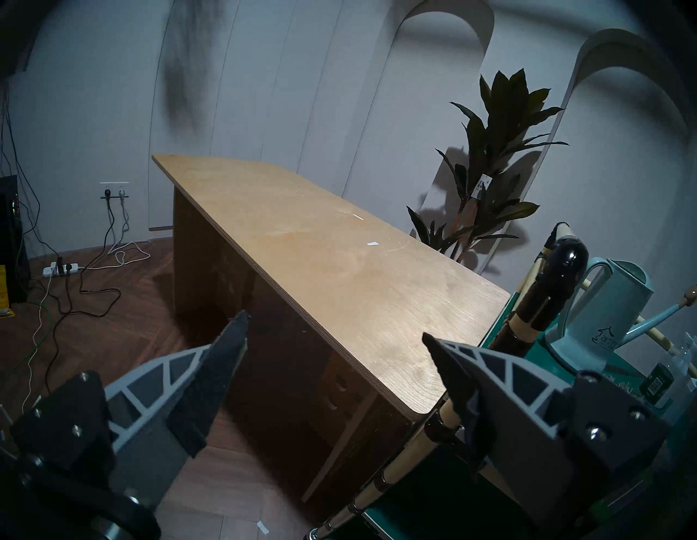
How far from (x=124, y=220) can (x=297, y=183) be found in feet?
4.302

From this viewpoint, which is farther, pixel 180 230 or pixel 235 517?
pixel 180 230

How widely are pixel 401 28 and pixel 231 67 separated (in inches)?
49.70

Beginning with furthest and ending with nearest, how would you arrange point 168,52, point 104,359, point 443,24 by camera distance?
point 443,24 > point 168,52 > point 104,359

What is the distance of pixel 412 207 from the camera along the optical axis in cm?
190.8

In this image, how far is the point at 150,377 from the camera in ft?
0.221

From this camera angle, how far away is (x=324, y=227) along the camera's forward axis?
2.437 ft

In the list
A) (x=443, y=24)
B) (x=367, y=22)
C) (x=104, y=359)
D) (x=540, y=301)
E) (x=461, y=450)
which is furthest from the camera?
(x=367, y=22)

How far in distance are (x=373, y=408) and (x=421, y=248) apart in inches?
20.63

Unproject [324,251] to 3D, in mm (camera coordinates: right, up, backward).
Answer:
(-41, 40, -612)

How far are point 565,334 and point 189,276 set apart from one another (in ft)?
4.638

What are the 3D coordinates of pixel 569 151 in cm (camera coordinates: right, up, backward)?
(126.0, 64.6, -124.4)

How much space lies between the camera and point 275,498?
0.728 m

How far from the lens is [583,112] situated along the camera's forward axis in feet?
3.750

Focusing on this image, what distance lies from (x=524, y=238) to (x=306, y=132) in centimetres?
185.6

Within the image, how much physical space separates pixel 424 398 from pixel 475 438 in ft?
0.923

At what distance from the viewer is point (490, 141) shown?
3.848 ft

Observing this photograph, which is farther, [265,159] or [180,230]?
[265,159]

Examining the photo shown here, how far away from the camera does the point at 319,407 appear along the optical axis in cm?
93.7

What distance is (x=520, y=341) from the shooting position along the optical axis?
0.220m

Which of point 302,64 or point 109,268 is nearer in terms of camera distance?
point 109,268

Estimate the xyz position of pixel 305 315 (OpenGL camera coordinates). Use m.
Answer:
(-0.058, -0.074, -0.410)

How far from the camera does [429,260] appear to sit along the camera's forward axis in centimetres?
75.9
